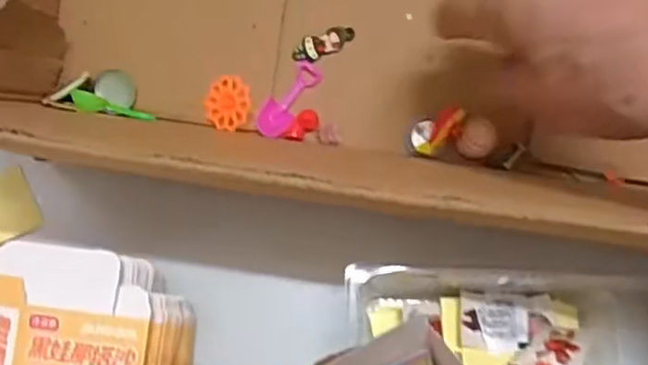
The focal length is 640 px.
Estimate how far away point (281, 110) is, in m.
0.37
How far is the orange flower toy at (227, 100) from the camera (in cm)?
36.8
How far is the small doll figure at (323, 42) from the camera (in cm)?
37.1
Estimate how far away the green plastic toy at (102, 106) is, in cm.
36.4
